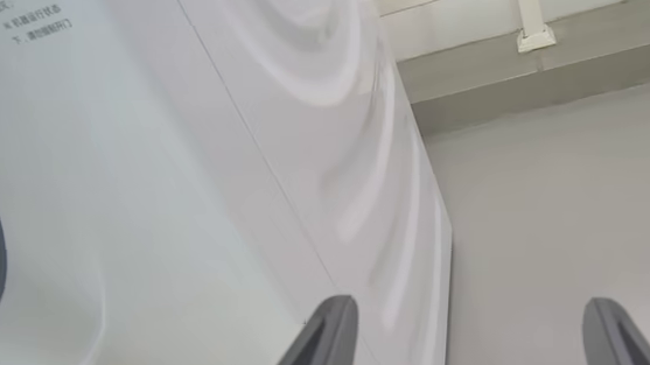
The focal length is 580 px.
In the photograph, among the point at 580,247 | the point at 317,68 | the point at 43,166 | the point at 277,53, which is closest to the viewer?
the point at 43,166

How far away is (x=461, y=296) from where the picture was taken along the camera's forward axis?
705 mm

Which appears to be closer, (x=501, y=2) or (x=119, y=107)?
(x=119, y=107)

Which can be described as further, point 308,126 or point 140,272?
point 308,126

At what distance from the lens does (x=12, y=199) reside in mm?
358

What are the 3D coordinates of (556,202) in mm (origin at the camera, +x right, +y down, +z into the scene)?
(327, 25, 787)

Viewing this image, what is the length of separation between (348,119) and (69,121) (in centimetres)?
23.9

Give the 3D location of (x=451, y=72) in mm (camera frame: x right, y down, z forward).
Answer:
(248, -216, 1154)

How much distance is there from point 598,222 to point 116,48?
630mm

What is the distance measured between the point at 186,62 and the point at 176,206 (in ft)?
0.23

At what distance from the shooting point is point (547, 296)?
636 mm

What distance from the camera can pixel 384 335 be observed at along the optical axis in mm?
456

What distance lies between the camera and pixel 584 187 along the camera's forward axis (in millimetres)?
789

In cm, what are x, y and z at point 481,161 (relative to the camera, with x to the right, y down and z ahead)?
(26.3, -3.8, 96.8)

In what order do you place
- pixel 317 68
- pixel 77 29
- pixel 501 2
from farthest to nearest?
pixel 501 2 → pixel 317 68 → pixel 77 29

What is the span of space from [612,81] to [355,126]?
0.69 m

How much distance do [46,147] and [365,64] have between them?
12.97 inches

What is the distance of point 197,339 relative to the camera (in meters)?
0.36

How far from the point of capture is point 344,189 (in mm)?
454

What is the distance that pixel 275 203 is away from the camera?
35.0cm

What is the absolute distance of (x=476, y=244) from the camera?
30.92 inches

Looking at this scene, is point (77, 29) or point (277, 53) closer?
point (77, 29)

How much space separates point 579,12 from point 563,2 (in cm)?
4.2
